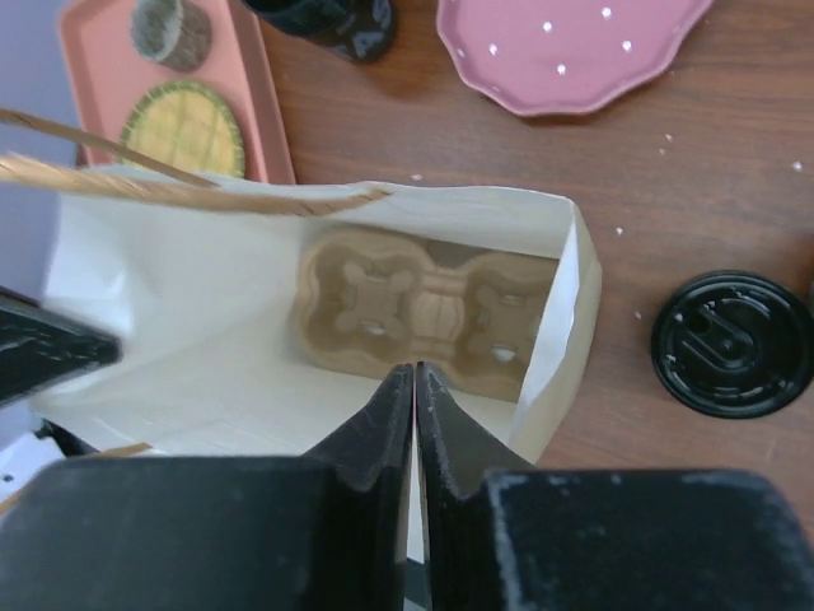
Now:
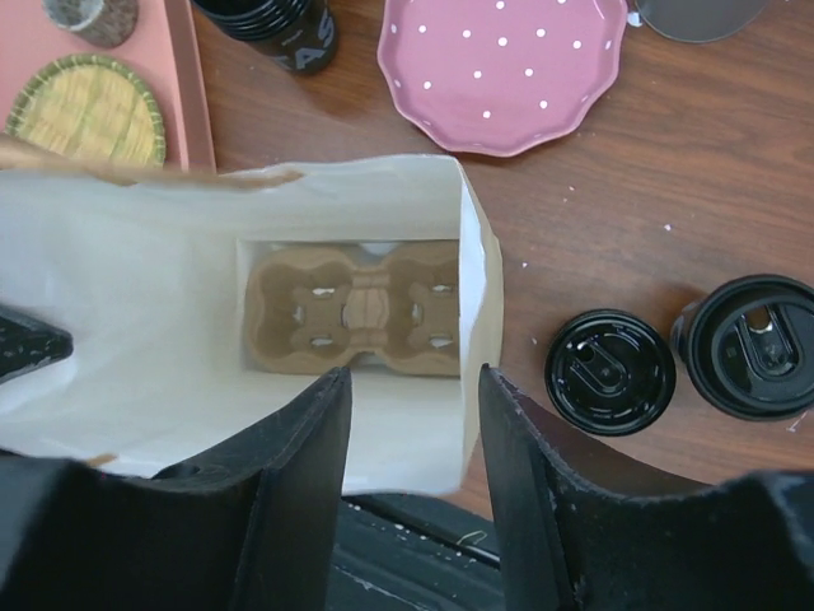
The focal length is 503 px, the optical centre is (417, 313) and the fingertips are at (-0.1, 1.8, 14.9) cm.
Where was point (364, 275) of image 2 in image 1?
[437, 276]
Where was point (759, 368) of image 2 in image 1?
out of view
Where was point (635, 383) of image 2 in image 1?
[766, 356]
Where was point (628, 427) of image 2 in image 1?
[762, 407]
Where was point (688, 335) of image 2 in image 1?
out of view
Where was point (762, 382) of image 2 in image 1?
out of view
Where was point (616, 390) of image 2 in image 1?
[742, 364]
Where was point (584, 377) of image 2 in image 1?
[700, 352]
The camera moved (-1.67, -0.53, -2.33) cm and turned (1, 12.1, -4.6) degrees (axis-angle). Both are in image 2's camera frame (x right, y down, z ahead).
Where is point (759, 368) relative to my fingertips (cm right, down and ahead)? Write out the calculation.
Match in image 1: out of view, so can't triangulate
Depth by eye ≈ 29.6 cm
Right of the camera ≈ 20.5 cm
Down from the camera ≈ 3.3 cm
Offset = (right, down, depth) − fingertips = (20.5, 3.3, 29.6) − (-0.1, 1.8, 14.9) = (20.6, 1.5, 14.7) cm
Is that point where the fingertips would close? no
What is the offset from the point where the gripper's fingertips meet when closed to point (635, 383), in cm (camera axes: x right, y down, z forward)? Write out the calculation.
Match in image 1: (766, 356)
Lens distortion: small, but the shift is too small to rely on once the turn is undone
Depth by eye ≈ 35.9 cm
Right of the camera ≈ 15.7 cm
Down from the camera ≈ 5.1 cm
Offset = (right, down, depth) − fingertips = (15.7, 5.1, 35.9) − (-0.1, 1.8, 14.9) = (15.8, 3.3, 21.0) cm
Is that point where the fingertips would close? no
